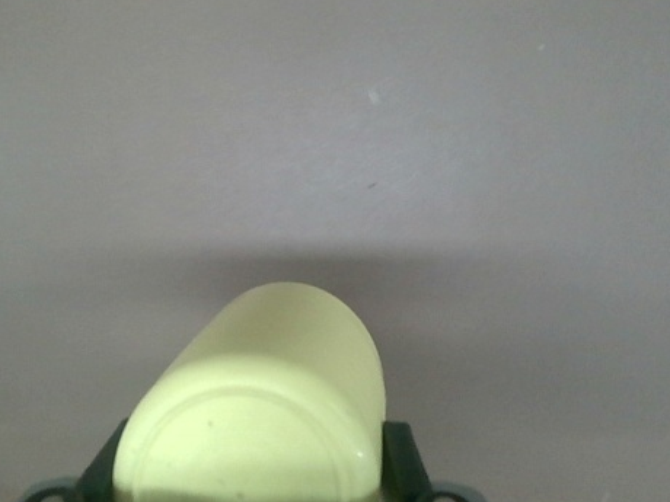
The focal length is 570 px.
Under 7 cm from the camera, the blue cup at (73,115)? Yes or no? no blue cup visible
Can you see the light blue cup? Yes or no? no
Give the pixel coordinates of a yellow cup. (252,451)
